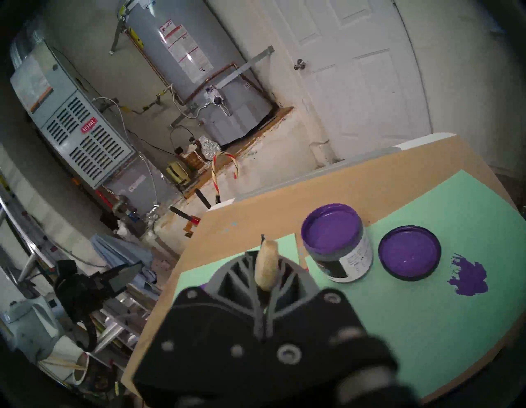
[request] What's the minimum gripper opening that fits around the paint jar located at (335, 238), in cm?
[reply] 6.5 centimetres
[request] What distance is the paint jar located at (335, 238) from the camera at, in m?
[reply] 0.225 metres
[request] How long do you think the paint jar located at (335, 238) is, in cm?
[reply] 9.8 centimetres
